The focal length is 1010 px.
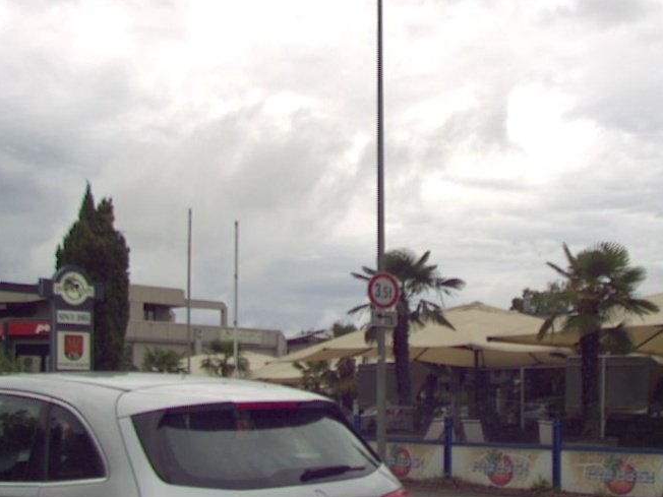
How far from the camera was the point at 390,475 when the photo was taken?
4.29 meters

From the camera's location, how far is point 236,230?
21.0m

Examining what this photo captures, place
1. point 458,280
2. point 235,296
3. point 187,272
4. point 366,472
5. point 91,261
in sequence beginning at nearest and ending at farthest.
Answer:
1. point 366,472
2. point 458,280
3. point 235,296
4. point 91,261
5. point 187,272

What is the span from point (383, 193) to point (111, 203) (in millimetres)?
15441

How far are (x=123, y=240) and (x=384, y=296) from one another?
49.5ft

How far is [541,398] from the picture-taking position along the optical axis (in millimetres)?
33061

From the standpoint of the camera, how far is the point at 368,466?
173 inches

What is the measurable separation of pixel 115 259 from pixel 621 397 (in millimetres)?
17175

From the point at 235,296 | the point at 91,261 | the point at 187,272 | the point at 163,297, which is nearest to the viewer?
the point at 235,296

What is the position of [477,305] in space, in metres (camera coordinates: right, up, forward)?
(3.51, -1.36, 24.43)

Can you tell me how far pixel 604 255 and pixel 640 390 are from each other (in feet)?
8.25

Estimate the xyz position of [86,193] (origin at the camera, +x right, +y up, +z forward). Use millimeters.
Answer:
(-7301, 1538, 30595)

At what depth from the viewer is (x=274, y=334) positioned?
233ft

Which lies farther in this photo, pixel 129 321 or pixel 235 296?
pixel 129 321

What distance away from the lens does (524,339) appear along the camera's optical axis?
19635 mm

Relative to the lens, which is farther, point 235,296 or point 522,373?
point 522,373

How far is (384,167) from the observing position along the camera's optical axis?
1706cm

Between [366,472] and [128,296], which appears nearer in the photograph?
[366,472]

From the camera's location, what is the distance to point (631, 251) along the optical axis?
1536 cm

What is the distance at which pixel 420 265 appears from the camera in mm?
17903

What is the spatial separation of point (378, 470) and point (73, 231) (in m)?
26.8

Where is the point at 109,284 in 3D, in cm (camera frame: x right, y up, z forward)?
(-641, -103, 2930)

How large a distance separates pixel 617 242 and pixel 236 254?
838cm
